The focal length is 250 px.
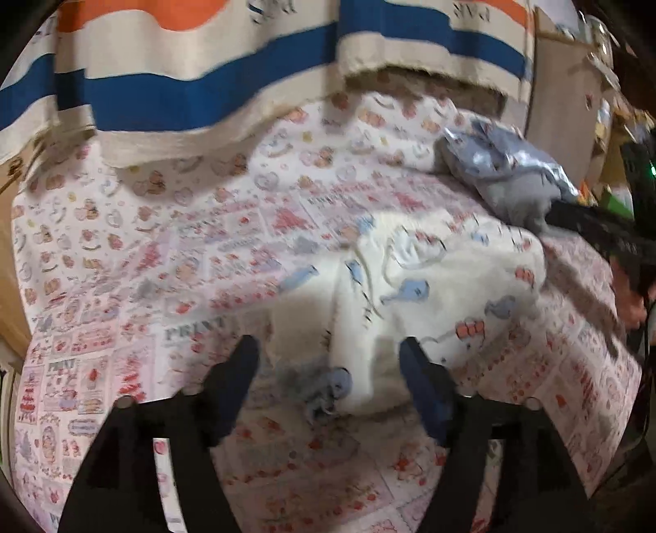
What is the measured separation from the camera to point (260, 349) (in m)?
0.161

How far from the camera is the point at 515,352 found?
15.1 centimetres

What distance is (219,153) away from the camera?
11.63 inches

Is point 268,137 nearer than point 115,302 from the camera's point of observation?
No

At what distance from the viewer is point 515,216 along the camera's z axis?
0.281 meters

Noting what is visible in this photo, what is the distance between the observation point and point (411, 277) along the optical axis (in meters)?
0.151

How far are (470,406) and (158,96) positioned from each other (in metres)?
0.314

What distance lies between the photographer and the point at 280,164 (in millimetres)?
341

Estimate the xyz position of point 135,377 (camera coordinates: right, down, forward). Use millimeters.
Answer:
(-141, 76, 133)

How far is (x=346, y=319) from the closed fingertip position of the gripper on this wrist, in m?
0.020

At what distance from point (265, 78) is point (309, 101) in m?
0.074

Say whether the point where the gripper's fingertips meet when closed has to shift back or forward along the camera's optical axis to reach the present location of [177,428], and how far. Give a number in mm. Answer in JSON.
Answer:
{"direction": "back", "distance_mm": 80}

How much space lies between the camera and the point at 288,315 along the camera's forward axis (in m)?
0.164

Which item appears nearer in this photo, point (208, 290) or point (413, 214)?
point (208, 290)

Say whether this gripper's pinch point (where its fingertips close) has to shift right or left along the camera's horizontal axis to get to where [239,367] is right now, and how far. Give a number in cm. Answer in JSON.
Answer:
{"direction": "left", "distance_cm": 3.1}

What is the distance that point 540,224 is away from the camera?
278 mm

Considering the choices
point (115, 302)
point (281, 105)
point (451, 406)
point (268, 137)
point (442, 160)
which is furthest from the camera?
point (442, 160)

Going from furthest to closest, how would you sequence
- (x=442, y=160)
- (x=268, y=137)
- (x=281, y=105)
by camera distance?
(x=442, y=160), (x=268, y=137), (x=281, y=105)

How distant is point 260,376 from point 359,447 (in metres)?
0.074

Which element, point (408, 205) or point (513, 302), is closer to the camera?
point (513, 302)

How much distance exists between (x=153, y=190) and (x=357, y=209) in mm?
292

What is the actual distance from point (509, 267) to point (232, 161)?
0.347m

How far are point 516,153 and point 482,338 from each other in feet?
1.014

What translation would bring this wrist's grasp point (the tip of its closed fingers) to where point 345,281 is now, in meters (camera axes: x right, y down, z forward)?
(0.012, -0.030, 0.030)

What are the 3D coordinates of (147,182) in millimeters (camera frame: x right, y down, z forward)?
(-255, -130, 273)

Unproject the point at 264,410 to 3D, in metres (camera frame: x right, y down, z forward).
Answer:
(-0.037, 0.079, 0.127)

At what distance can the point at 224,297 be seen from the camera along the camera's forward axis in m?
0.192
